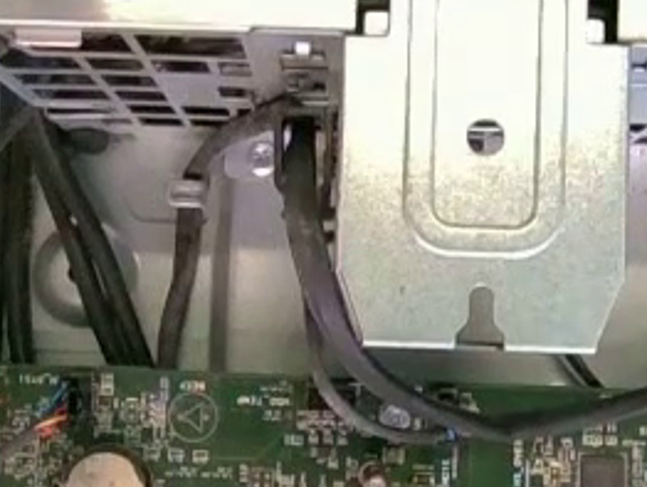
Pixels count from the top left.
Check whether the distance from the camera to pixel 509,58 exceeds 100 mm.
yep
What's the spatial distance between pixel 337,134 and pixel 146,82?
around 54 mm
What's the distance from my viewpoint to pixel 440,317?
around 164 mm
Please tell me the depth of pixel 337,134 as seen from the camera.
around 177 mm
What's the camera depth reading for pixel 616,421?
around 236 mm
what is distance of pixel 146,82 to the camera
around 211 mm
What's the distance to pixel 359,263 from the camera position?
around 164 mm
